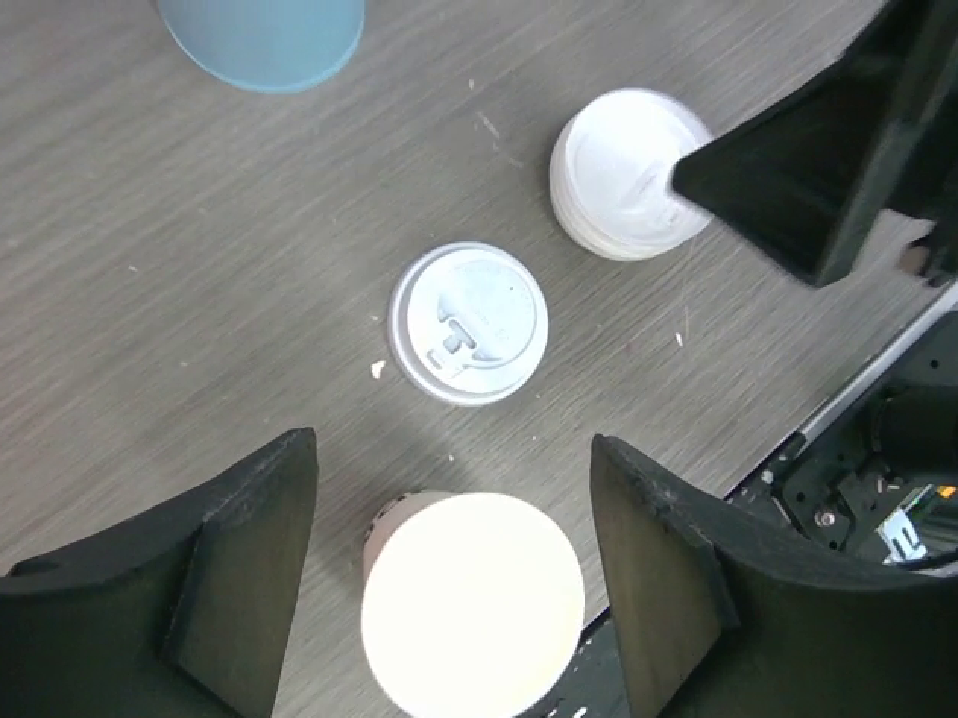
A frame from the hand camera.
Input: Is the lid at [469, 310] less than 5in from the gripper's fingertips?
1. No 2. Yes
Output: 1. No
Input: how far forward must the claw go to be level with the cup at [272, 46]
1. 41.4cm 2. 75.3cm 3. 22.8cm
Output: 3. 22.8cm
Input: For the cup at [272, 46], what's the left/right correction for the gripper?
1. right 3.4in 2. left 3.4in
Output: 2. left 3.4in
